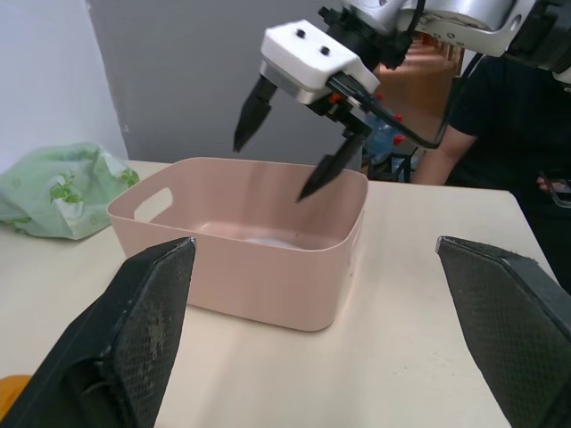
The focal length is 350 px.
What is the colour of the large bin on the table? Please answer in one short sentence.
The bin is pale pink.
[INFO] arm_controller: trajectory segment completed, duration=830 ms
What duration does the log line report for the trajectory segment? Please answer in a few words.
830 ms
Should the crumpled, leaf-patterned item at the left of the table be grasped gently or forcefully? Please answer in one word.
Gently
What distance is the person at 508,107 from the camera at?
Approximately 80.3 cm.
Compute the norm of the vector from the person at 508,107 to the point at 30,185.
About 93.6 cm, straight-line.
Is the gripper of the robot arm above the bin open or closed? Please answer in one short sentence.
The gripper is open.
